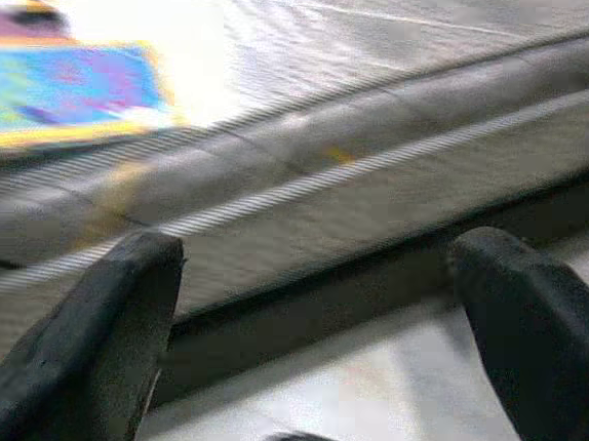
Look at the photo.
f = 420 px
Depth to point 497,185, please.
Approximately 50.4 centimetres.

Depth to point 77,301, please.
Approximately 6.4 centimetres.

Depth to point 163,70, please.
Approximately 40.8 centimetres.

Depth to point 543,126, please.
Approximately 45.2 centimetres.

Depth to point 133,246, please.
Approximately 8.2 centimetres.

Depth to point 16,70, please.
Approximately 36.3 centimetres.

